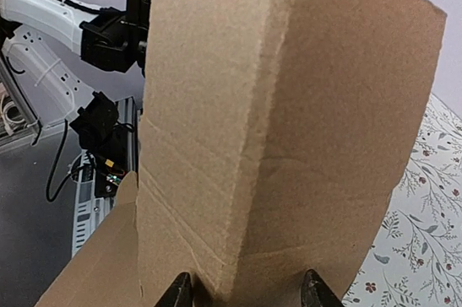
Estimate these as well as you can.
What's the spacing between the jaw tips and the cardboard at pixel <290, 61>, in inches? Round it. 3
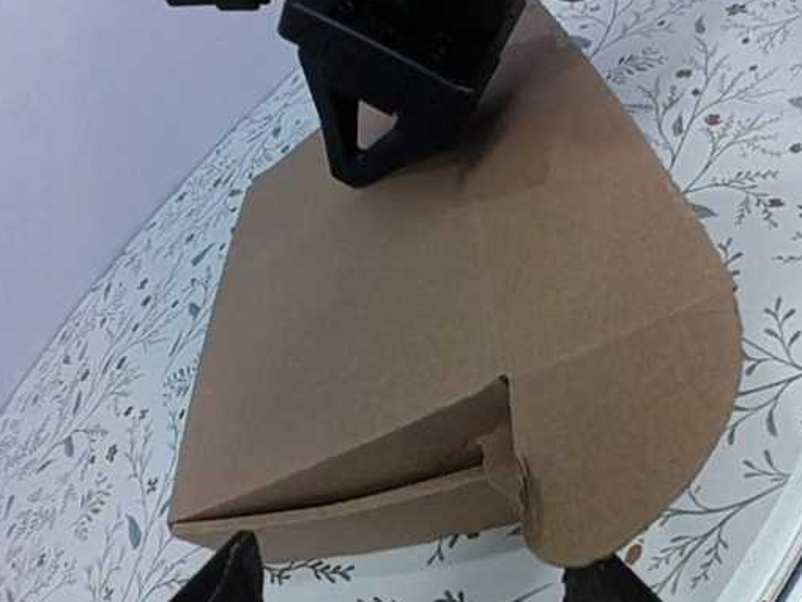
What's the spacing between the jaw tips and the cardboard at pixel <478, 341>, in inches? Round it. 3
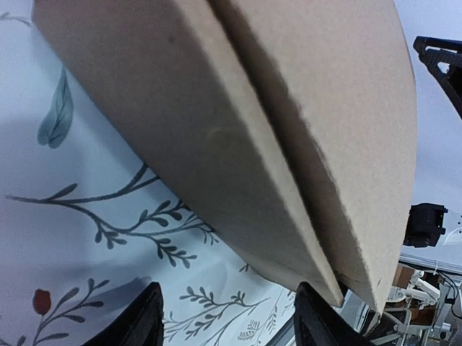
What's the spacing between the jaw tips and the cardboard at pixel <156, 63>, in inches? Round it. 4
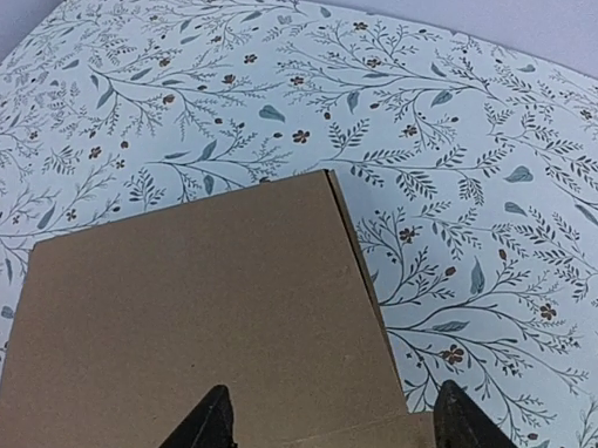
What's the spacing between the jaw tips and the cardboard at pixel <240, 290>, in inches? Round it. 6
